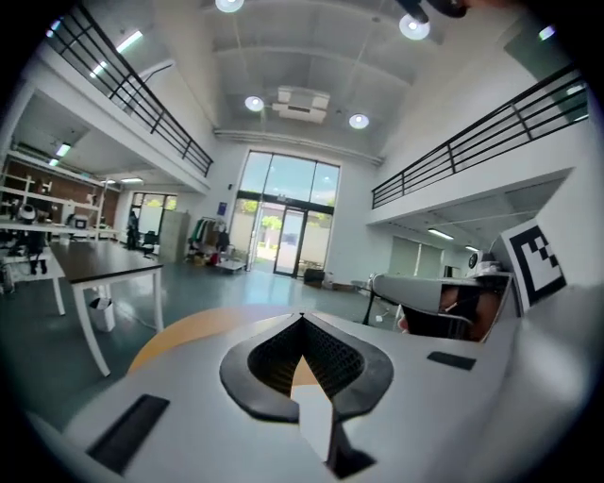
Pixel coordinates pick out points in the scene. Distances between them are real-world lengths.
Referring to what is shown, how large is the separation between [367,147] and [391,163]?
3.643 ft

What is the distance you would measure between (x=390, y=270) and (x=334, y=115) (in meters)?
4.96

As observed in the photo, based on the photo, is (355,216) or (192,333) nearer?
(192,333)

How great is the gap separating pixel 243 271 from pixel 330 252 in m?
2.50

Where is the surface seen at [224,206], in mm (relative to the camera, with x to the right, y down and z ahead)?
(-2187, -1153, 3788)

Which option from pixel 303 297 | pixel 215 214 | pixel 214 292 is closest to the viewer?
pixel 214 292

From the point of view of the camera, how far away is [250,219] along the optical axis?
4.06 meters

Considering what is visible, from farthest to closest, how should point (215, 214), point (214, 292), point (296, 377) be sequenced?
1. point (215, 214)
2. point (214, 292)
3. point (296, 377)

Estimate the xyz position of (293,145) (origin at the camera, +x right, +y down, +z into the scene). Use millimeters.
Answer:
(-198, -3099, 3879)

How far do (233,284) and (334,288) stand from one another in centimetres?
266.4

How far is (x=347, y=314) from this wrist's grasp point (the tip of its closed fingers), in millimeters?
2612

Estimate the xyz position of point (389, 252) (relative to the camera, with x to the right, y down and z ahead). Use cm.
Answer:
(284.6, 21.3, 408.2)

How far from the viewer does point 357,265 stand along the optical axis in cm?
403.1

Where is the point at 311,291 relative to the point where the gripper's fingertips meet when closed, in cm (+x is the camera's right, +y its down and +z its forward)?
(28.7, 102.4, 316.9)

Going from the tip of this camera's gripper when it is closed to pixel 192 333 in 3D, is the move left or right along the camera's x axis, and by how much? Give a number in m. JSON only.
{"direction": "left", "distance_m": 0.375}

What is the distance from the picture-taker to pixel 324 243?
4210 millimetres

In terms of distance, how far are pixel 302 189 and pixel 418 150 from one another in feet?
10.35

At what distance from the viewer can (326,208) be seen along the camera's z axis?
417.9cm

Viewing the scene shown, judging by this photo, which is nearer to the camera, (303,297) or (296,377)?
(296,377)

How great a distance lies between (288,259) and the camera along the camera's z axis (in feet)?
13.69

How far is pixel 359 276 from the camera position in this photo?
4025 mm

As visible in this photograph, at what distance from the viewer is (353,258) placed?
13.226 ft

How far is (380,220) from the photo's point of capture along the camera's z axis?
10.931ft

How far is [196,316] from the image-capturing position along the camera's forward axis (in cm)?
47.9

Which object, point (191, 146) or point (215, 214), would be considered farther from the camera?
point (215, 214)

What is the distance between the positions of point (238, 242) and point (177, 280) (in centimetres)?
208.0

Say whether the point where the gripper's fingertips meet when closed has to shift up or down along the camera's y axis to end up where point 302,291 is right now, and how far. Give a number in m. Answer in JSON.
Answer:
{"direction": "down", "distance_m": 0.981}
